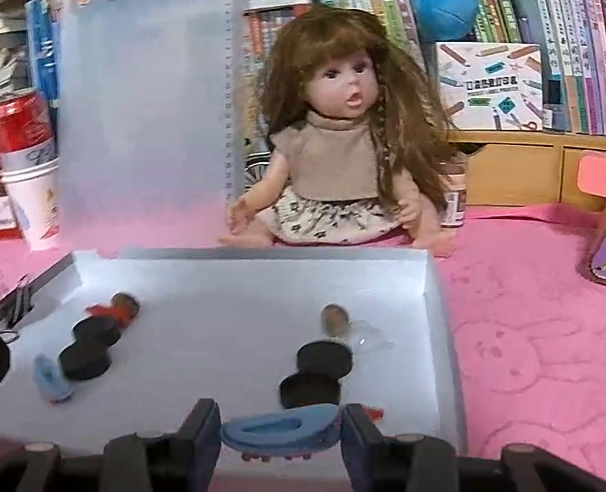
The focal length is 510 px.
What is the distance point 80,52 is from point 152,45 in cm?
9.7

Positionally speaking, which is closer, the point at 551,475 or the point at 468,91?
the point at 551,475

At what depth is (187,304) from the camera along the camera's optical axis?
1.235ft

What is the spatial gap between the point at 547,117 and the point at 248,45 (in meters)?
0.332

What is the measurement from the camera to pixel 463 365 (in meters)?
0.295

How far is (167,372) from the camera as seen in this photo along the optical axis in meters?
0.299

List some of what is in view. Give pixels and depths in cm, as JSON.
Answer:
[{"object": "blue shoe", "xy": [277, 430], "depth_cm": 14.3}]

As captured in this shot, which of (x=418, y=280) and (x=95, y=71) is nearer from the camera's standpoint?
(x=418, y=280)

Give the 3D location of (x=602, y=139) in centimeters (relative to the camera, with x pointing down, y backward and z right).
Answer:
(-12.9, -50.9, 34.4)

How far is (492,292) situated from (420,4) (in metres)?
0.325

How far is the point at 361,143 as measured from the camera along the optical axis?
47.3cm

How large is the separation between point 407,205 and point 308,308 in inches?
5.84

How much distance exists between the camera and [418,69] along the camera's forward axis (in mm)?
467

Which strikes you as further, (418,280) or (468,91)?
(468,91)

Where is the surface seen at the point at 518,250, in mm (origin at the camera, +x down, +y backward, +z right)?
(1, -451, 202)

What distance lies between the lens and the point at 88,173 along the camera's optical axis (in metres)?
0.535

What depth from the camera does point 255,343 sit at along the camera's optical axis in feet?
1.063

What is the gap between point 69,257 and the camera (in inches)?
16.29
